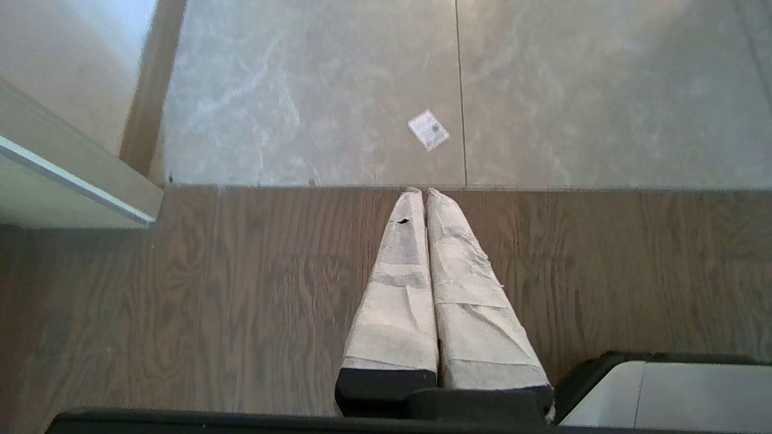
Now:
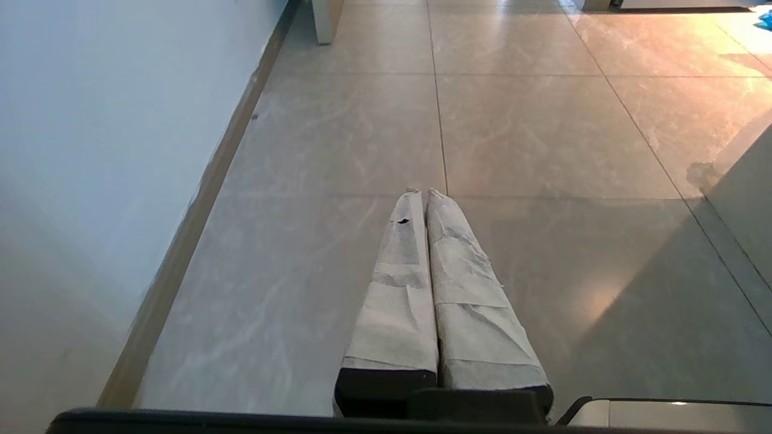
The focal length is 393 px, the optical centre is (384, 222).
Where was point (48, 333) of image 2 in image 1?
[59, 39]
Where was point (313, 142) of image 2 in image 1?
out of view
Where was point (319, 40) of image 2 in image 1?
out of view
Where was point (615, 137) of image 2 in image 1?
out of view
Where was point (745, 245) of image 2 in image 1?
out of view
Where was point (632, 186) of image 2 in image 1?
out of view
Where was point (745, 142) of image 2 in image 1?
out of view
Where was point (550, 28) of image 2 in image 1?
out of view
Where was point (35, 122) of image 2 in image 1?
out of view
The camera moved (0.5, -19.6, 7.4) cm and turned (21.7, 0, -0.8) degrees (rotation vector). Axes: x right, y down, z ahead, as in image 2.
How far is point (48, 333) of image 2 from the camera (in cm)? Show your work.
In image 1: (59, 39)
Lens distortion: small
Corrected for the turn = (59, 39) rotated by (-21.7, 0, 0.8) degrees = (91, 196)
Parallax in y = 196 - 333 = -137 px
Pixels from centre = 196 - 222 = -26 px
Depth = (focal length * move down - pixels from centre * move ahead) / parallax = (393 * (-19.6) - (-26) * 7.4) / (-137) = (-7702.8 - (-192.4)) / (-137) = -7510.4 / (-137) = 54.8 cm
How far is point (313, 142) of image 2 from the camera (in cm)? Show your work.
In image 1: out of view, so can't triangulate
Depth by eye ≈ 115.9 cm
